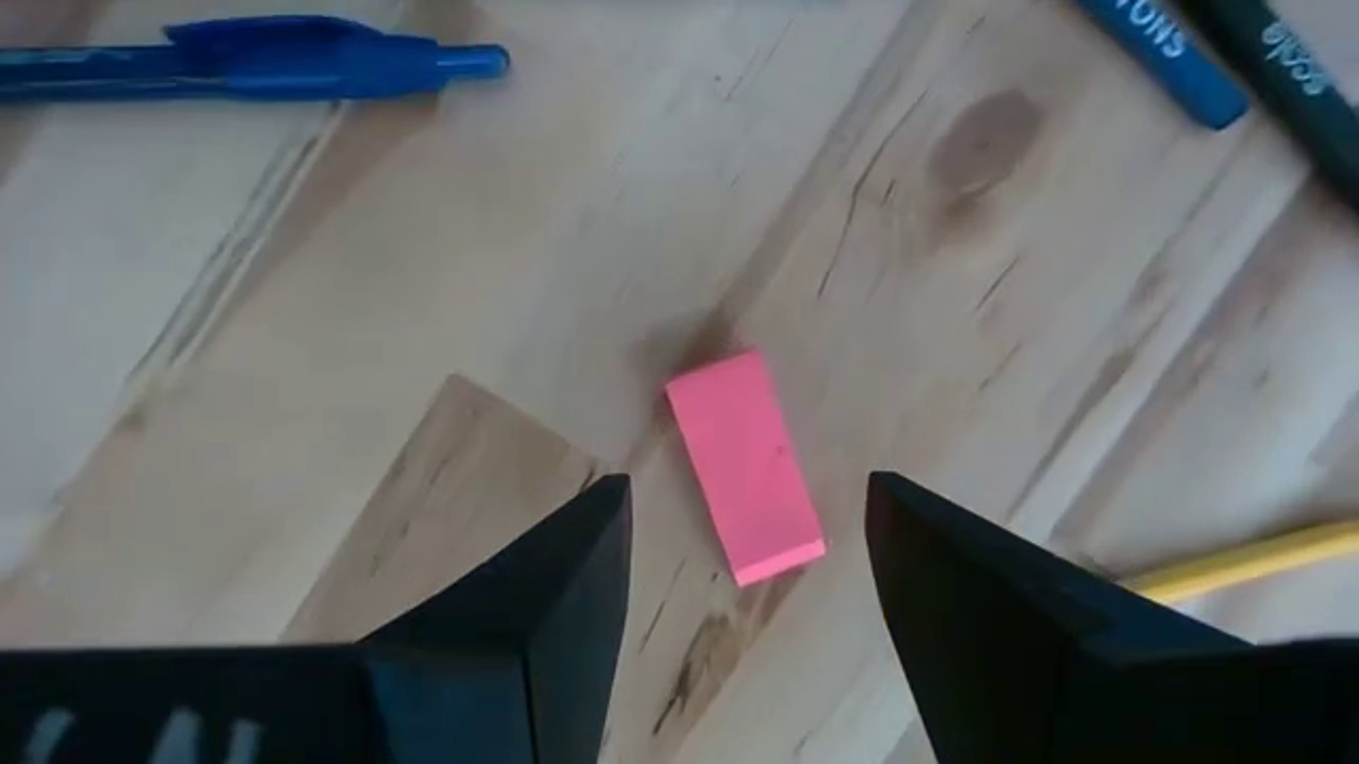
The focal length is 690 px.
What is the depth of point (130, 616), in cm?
14.3
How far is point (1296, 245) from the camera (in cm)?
16.0
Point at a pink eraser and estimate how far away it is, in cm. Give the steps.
Pixel: (725, 402)
Edges: (711, 365), (786, 570)
Span in pixels = √((786 - 711)² + (570 - 365)²) = 218 px
True span ≈ 4.9 cm
Depth = focal length · true span / span in pixels = 690 · 4.9 / 218 = 15.5 cm
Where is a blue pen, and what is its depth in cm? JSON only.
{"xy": [270, 56], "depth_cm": 12.3}
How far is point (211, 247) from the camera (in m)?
0.135
